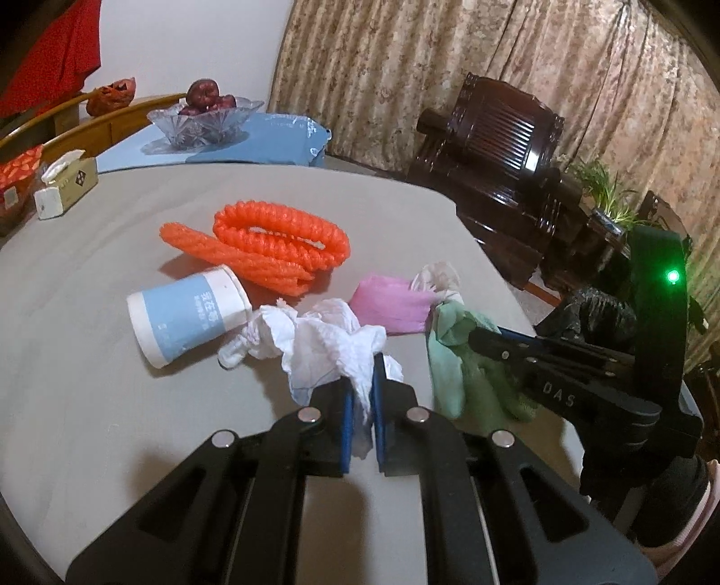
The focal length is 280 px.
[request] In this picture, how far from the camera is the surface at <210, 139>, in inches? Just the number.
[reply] 17.3
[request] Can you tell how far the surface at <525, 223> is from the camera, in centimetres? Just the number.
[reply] 110.3
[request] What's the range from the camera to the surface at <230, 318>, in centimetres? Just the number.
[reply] 15.8
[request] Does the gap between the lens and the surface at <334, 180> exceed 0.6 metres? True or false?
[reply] false
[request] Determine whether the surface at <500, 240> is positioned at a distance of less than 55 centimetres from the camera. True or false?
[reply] false
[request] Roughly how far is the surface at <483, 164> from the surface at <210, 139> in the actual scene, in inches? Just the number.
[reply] 62.3
